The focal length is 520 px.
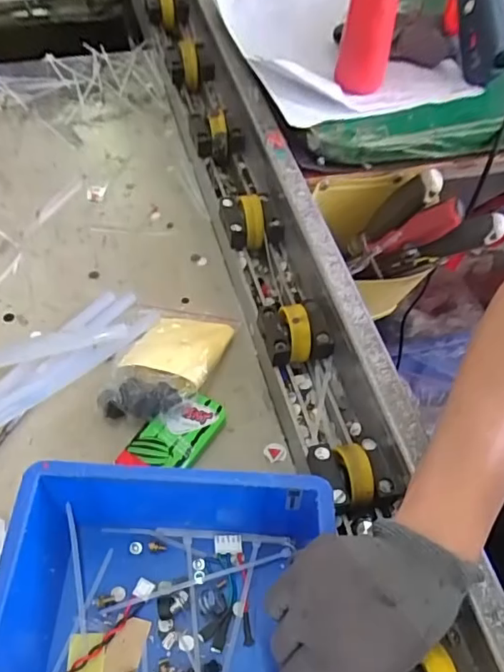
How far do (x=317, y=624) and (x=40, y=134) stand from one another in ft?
2.332

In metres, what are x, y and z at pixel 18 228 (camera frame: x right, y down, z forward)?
(-0.263, -0.101, 0.624)

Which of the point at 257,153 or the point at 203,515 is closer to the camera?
the point at 203,515

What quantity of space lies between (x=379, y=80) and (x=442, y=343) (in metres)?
0.369

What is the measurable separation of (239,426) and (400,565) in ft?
0.716

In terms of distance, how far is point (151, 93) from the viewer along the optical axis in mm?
810

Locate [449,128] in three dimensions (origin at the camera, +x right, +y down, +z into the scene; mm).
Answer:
(185, -175, 590)

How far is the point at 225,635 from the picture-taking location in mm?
316

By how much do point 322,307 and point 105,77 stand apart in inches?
21.49

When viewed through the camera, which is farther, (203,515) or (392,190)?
(392,190)

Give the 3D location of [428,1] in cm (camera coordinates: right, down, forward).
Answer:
(19.5, -34.5, 74.5)

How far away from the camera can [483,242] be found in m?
0.584

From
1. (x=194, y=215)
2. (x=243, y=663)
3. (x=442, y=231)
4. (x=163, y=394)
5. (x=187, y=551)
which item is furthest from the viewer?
(x=194, y=215)

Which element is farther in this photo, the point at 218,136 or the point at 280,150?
the point at 218,136

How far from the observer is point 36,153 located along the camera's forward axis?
0.726 metres

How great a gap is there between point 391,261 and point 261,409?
0.765 ft

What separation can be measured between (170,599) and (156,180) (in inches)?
19.98

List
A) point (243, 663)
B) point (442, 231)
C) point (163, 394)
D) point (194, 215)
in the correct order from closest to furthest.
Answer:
1. point (243, 663)
2. point (163, 394)
3. point (442, 231)
4. point (194, 215)

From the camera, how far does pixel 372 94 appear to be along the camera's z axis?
0.622m

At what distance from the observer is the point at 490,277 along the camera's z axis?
41.17 inches

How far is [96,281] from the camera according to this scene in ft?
1.881

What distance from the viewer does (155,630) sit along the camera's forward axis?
12.48 inches

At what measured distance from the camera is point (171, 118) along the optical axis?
0.773 meters
